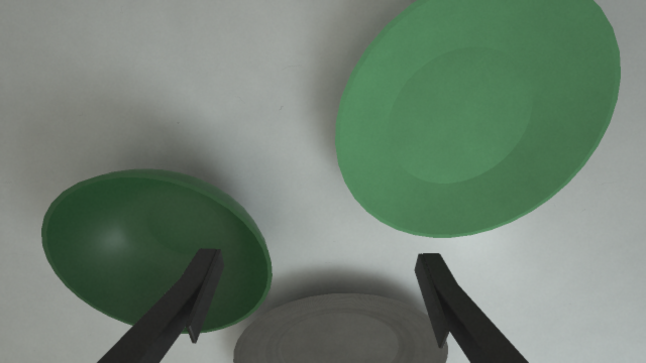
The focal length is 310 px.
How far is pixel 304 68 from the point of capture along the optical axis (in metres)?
0.19

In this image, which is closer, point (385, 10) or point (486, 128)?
point (385, 10)

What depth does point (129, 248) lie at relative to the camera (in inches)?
9.83

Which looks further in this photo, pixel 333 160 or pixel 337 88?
pixel 333 160

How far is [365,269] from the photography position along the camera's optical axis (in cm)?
28.2

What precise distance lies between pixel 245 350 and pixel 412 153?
26.0 centimetres

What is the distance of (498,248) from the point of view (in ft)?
0.89

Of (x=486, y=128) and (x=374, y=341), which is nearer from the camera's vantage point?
(x=486, y=128)

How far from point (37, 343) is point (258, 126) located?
0.36 metres

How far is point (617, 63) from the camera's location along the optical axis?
17.0cm

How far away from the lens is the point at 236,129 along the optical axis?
0.21 m

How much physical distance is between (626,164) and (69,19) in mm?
385

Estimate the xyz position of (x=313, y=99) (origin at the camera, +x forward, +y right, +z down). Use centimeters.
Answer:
(20.1, -0.6, -5.4)

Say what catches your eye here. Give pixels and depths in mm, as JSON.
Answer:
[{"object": "bowl", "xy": [153, 243], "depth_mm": 256}, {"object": "plate", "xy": [475, 111], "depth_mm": 203}]

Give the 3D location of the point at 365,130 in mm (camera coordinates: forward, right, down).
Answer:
(200, 28, -33)

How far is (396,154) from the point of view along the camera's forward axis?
218 millimetres

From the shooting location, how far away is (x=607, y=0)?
0.575 feet

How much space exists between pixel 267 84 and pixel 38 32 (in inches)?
5.27
